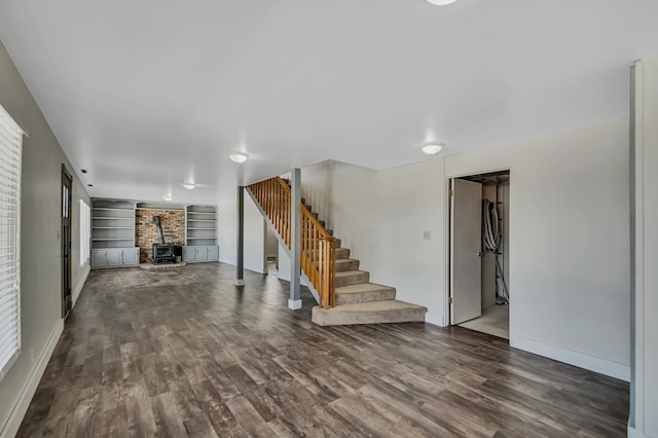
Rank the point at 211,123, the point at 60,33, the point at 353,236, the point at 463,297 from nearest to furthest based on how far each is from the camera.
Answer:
the point at 60,33 < the point at 211,123 < the point at 463,297 < the point at 353,236

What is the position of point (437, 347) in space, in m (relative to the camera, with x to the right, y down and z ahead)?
(1.23, 1.46, 3.41)

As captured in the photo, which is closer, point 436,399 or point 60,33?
point 60,33

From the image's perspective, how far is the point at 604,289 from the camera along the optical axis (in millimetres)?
2781

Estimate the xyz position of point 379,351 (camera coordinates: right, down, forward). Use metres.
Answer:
(0.56, 1.44, 3.28)

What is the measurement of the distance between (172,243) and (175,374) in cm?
958

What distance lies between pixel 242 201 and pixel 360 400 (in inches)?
219

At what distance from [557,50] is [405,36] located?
0.89 m

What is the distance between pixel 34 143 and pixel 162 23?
1.97 m

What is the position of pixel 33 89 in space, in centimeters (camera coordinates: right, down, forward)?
(-217, -95, 220)

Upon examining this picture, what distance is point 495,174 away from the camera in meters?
4.14

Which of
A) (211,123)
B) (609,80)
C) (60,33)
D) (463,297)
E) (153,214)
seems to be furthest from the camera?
(153,214)

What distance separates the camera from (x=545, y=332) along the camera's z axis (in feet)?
10.3

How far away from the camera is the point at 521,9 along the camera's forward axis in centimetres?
136

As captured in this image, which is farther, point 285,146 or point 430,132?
point 285,146

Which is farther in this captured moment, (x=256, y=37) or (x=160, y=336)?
(x=160, y=336)

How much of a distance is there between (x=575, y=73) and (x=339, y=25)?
1581 mm

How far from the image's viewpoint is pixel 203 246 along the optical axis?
11.7 metres

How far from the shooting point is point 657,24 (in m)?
1.47

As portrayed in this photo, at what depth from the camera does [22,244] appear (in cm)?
215

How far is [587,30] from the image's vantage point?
150cm

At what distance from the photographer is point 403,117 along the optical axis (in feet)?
8.77

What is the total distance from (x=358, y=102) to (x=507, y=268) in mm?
4439
